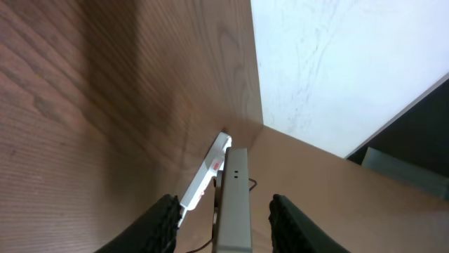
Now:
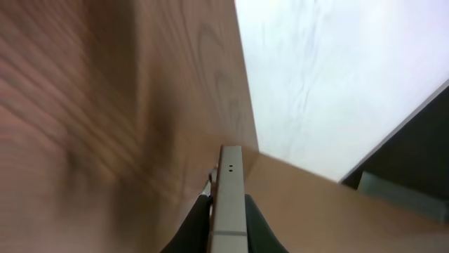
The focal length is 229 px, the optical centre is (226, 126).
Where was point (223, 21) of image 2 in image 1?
out of view
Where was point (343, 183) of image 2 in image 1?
[348, 159]
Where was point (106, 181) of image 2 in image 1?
[96, 141]
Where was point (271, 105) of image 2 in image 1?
[279, 72]
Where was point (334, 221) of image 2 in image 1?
[336, 195]
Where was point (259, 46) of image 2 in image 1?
out of view
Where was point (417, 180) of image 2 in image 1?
[427, 157]
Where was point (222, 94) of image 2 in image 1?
[227, 55]
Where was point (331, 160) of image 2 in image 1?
[338, 134]
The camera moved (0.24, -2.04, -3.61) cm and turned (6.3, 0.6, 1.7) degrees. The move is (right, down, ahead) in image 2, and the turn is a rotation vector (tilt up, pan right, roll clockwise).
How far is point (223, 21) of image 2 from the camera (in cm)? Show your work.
Match in image 1: out of view, so can't triangulate
Estimated depth ≈ 39.6 cm
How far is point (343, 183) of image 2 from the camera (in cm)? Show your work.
Match in image 1: (348, 159)
Lens distortion: small
Without the rotation = (348, 159) rotated by (-6.3, -0.6, -1.7) degrees = (349, 181)
Shift in x = 349 − 343 = 6 px, too small to triangulate
Estimated depth ≈ 91.8 cm
